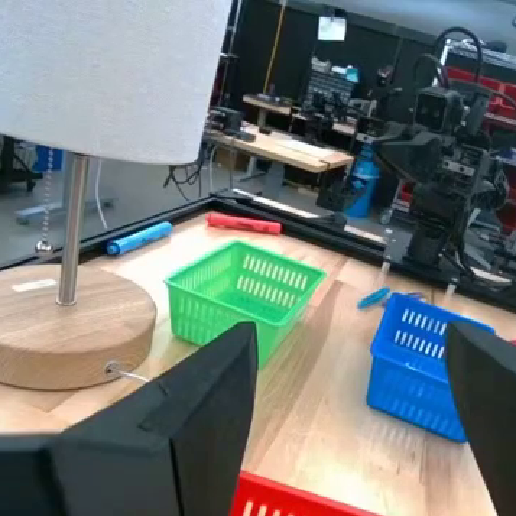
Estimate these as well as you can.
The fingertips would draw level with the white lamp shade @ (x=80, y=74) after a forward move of 185 millimeters.
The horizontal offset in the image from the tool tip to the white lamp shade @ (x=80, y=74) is 142 millimeters left.
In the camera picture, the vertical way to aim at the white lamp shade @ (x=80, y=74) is up.
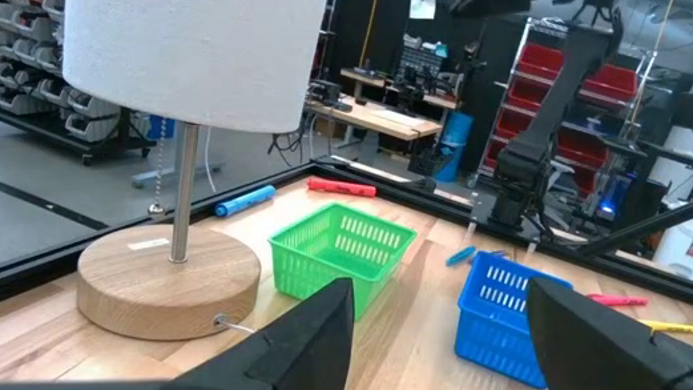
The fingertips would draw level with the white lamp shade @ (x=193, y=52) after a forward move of 185 millimeters.
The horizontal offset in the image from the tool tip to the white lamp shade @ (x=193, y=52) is 140 millimeters left.
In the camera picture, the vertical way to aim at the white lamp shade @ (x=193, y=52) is up.
